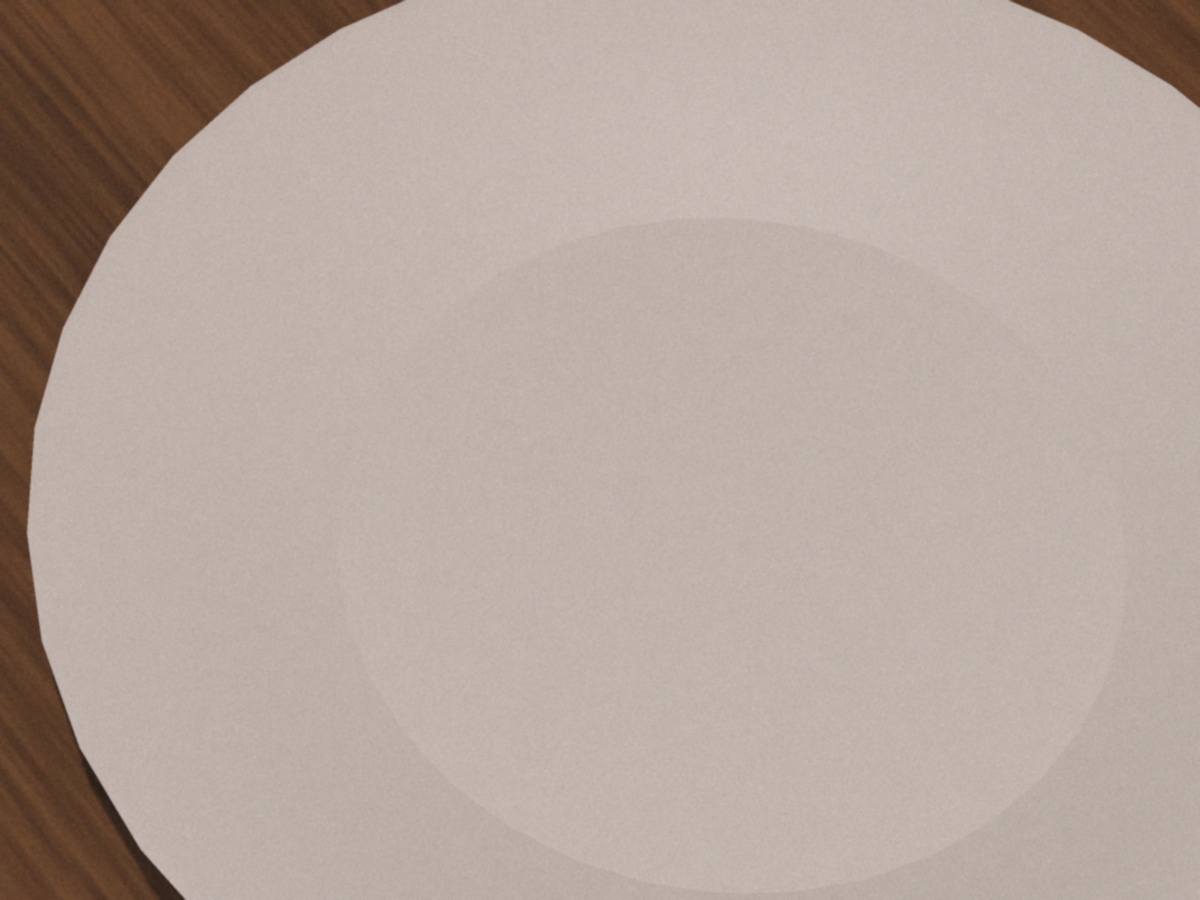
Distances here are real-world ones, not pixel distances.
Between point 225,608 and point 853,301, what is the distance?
13.0 centimetres

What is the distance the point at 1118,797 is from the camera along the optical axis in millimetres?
538

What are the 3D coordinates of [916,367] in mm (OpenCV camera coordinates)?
(56, -15, 588)

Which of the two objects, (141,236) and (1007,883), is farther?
(141,236)

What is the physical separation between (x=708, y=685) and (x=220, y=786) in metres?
0.084

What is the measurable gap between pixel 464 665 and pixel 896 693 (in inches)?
2.85

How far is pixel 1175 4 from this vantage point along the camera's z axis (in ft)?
2.107

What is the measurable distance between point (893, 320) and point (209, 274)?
123 millimetres

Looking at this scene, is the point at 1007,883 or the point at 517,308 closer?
the point at 1007,883

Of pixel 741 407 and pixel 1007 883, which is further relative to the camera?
pixel 741 407

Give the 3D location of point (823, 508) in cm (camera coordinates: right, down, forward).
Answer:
(3.9, 1.0, 57.1)

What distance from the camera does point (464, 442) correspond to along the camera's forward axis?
1.887 feet

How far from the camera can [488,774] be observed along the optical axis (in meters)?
0.540

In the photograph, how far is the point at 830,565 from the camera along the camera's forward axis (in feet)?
1.852

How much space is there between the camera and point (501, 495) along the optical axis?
570 mm

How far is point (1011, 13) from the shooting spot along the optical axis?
609 millimetres

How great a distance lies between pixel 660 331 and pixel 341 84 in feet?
0.241

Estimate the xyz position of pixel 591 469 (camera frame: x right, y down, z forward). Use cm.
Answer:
(-0.1, 0.3, 57.3)

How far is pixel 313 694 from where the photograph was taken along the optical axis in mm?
543

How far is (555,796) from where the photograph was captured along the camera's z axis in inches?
21.20

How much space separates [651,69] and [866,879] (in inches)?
6.42
